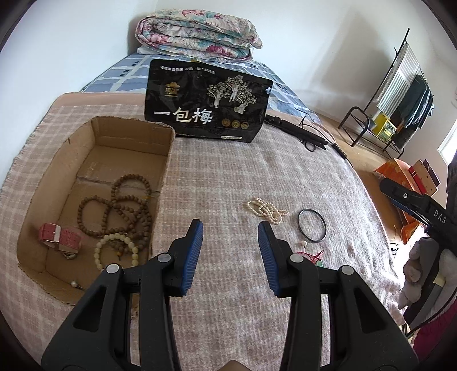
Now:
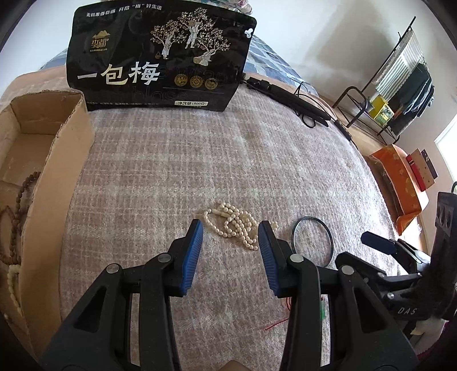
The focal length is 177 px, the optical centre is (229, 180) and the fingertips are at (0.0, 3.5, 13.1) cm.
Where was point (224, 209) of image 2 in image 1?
[258, 201]
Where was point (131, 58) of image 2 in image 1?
[193, 105]
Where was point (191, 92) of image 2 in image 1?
[232, 130]
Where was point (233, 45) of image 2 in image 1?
[258, 99]
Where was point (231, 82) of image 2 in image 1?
[257, 123]
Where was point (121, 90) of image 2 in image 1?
[186, 125]
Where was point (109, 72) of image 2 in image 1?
[179, 113]
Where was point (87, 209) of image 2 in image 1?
[176, 199]
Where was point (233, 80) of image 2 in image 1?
[258, 122]
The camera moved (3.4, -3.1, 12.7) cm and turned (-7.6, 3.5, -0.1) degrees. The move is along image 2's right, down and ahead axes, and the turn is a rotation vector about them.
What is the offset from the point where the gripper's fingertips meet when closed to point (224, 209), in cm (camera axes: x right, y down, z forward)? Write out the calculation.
Same point in image 1: (258, 201)
Lens distortion: small
Corrected for the turn = (258, 201) rotated by (7.6, -3.5, 0.1) degrees = (247, 177)
Disparity in y = 177 - 209 = -32 px
Pixels from centre = 177 - 180 = -3 px
Depth = (focal length · move down - pixels from centre · move ahead) / disparity = (177 · (-3.1) - (-3) · 12.7) / (-32) = (-548.7 - (-38.1)) / (-32) = -510.6 / (-32) = 16.0 cm
Right of the camera = (x - centre x) · depth / focal length = (224 - 229) · 16.0 / 177 = -0.5 cm
Down from the camera = (y - centre y) · depth / focal length = (209 - 180) · 16.0 / 177 = 2.6 cm
From the fingertips = (right, down, depth) - fingertips = (-0.5, 2.6, 16.0) - (0.0, 3.5, 13.1) = (-0.5, -0.9, 2.9) cm
Is that point where the fingertips would close? no
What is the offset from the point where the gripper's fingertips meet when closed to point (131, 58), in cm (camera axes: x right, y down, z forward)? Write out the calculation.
Same point in image 1: (193, 105)
Lens distortion: too large to triangulate
Estimated depth ≈ 14.6 cm
Right of the camera ≈ -11.5 cm
Down from the camera ≈ -14.2 cm
From the fingertips = (right, down, depth) - fingertips = (-11.5, -14.2, 14.6) - (0.0, 3.5, 13.1) = (-11.5, -17.7, 1.5) cm
Is that point where the fingertips would close? no
